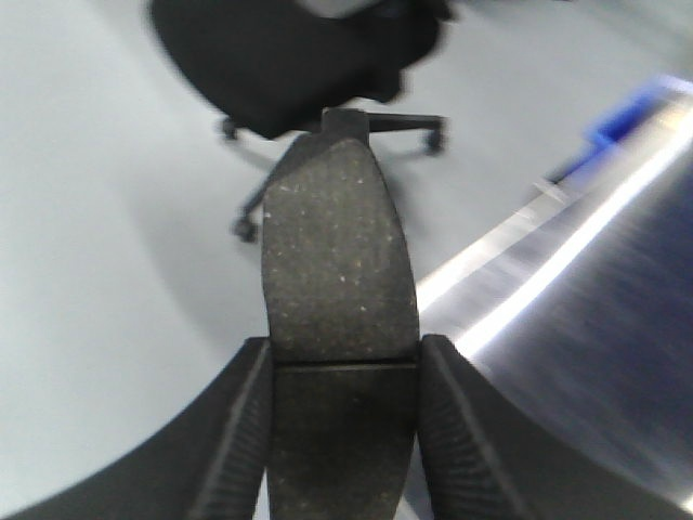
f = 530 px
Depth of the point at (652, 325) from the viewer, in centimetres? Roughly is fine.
37
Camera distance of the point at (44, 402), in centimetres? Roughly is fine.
111
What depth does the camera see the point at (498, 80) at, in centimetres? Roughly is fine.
166
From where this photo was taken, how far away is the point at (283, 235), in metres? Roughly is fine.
0.11
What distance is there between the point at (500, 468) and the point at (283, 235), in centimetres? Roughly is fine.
6
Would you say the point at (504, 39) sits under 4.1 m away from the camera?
Yes.
